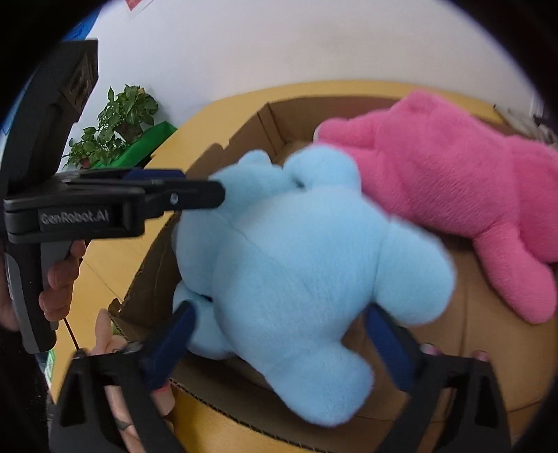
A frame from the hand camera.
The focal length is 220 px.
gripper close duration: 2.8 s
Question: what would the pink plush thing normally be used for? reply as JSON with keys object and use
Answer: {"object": "pink plush toy", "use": "playing with or cuddling"}

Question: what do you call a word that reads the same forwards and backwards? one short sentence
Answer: It's called a palindrome.

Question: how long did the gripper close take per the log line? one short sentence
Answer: The gripper close took 2.8 s.

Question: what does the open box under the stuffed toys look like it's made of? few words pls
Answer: Brown cardboard

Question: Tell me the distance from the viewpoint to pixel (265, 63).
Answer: roughly 22.9 inches

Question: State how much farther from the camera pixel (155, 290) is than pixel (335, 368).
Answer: roughly 3.4 inches

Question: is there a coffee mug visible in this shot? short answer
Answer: No, none visible

